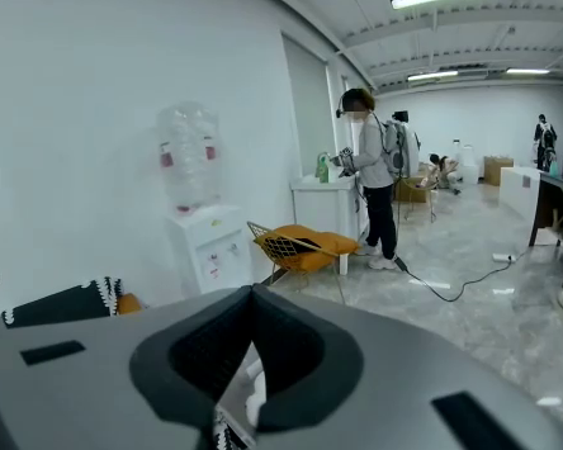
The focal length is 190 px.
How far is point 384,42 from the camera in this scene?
87.01 inches

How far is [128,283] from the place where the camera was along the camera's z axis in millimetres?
743

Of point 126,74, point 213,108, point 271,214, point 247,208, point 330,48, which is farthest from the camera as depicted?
point 330,48

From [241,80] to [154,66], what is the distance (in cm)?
60.8

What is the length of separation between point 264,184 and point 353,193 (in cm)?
76.6

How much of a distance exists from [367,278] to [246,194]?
119.9 cm

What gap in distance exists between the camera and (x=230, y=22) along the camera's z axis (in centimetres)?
86.4

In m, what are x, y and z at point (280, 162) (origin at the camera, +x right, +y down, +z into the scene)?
(0.001, -0.505, 1.507)

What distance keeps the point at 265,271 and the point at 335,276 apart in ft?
1.963

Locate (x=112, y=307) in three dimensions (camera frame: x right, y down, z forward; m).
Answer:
(-0.691, 0.382, 0.612)

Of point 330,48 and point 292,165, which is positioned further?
point 330,48

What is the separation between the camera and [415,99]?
3.841 metres

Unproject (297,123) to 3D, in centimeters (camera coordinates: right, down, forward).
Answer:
(19.4, -108.6, 188.6)

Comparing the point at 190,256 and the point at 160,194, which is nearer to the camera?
the point at 190,256

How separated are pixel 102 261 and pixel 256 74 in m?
1.543

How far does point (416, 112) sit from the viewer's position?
12.970ft

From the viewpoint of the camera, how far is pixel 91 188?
55.9 cm

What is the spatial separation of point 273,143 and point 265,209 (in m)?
0.521

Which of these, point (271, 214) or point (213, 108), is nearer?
point (213, 108)

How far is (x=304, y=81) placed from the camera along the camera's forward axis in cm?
196.8

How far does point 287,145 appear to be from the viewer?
1.543 metres

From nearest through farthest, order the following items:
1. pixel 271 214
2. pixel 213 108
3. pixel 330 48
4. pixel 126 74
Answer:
pixel 126 74
pixel 213 108
pixel 271 214
pixel 330 48

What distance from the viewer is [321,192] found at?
1517mm
